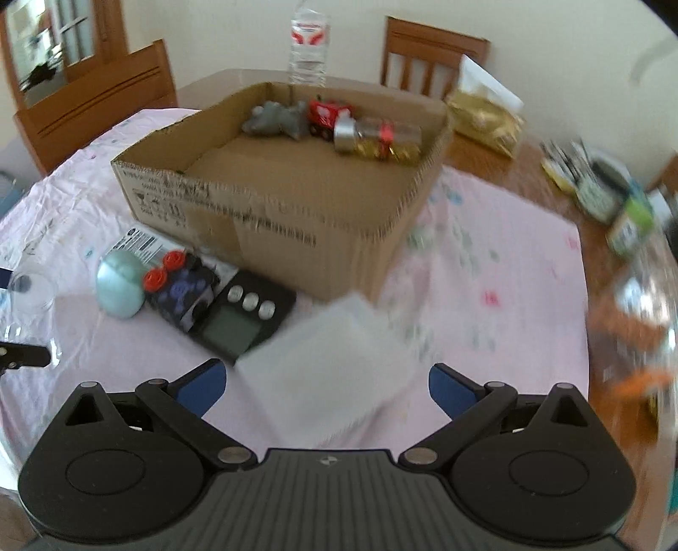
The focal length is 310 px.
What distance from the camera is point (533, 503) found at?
0.04 m

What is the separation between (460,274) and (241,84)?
58.6 cm

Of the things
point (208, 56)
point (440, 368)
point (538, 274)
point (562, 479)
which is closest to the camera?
point (562, 479)

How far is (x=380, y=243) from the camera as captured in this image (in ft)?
0.51

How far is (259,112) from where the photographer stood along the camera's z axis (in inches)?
12.60

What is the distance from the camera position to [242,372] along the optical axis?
0.16 m

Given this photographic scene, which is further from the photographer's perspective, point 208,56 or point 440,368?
point 208,56

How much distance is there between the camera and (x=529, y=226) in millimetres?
294

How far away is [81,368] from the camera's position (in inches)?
7.06

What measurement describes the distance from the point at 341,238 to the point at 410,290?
9.5 cm

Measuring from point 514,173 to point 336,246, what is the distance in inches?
13.98

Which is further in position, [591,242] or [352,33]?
[352,33]

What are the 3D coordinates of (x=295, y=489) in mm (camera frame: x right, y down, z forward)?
(-6, 35, 47)

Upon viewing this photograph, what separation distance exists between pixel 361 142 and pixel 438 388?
26.8 centimetres

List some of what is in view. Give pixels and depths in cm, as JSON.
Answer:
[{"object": "white translucent box", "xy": [326, 365], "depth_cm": 15.9}]

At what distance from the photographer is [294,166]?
31.0cm

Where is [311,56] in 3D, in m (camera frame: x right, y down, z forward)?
(-0.028, -0.385, 0.416)

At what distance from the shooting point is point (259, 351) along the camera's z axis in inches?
6.46
